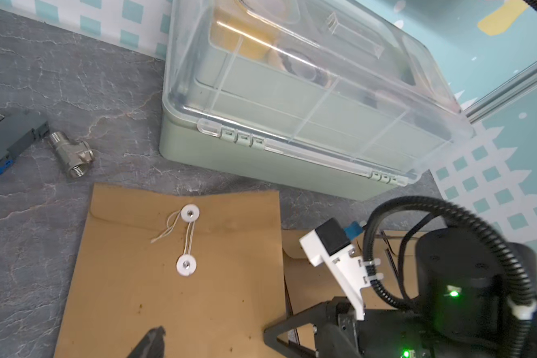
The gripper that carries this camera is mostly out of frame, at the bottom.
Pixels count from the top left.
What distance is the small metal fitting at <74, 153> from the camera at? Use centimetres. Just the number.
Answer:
31.5
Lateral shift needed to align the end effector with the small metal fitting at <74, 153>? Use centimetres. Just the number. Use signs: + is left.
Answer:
19.4
